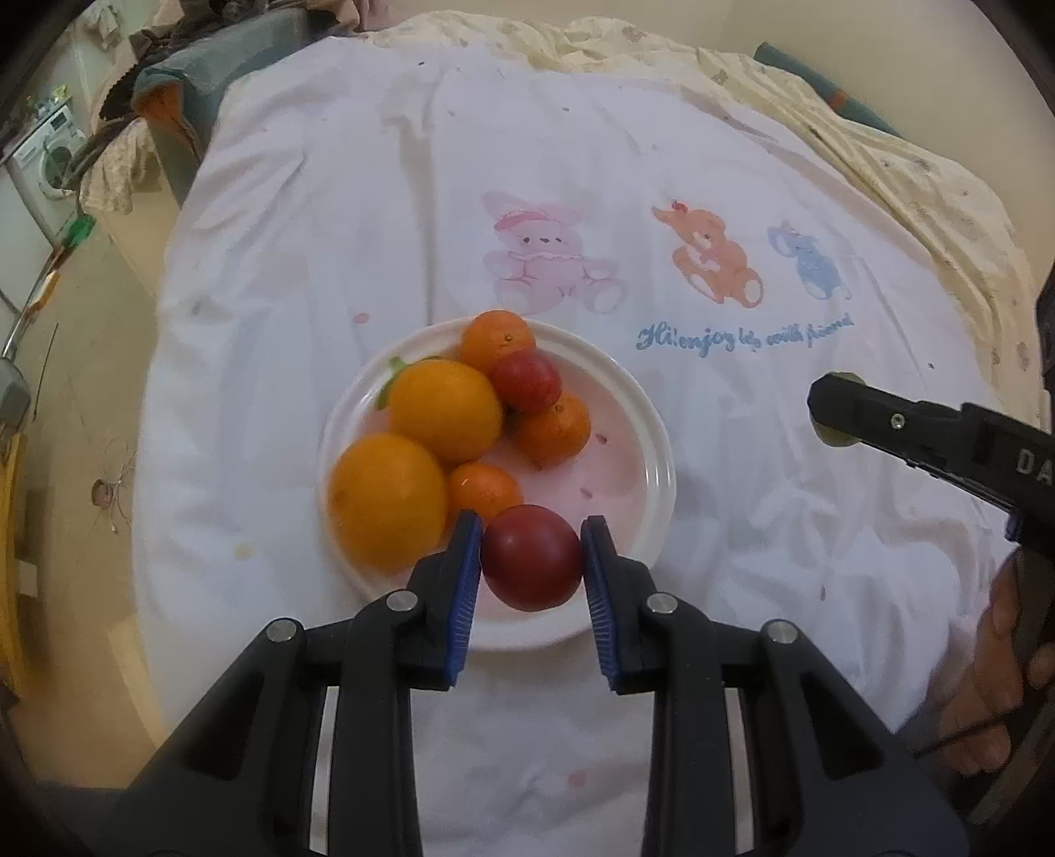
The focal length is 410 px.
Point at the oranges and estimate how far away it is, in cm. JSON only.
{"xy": [443, 409], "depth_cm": 19.6}
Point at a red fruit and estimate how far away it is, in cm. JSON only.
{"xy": [531, 558], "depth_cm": 10.8}
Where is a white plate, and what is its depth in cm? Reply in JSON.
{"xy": [650, 422], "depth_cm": 24.2}
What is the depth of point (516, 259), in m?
0.307
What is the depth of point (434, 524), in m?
0.175
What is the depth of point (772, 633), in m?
0.063
